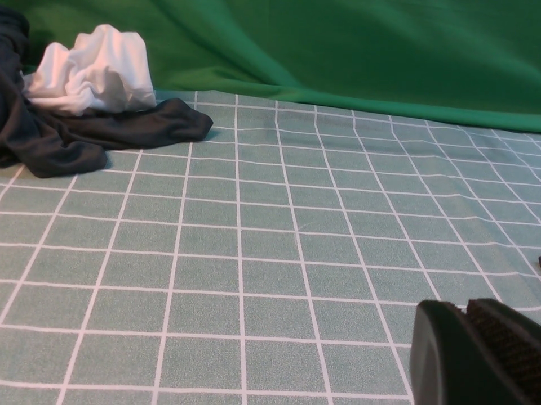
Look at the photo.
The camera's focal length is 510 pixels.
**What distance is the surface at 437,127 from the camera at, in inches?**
approx. 25.8 inches

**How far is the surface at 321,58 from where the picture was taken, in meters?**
approx. 0.637 meters

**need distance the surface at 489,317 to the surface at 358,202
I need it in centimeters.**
approx. 37.2 centimeters

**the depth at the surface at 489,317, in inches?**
approx. 4.1 inches

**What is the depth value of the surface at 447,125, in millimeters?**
approx. 667 millimeters

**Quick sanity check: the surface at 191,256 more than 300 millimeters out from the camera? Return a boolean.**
true

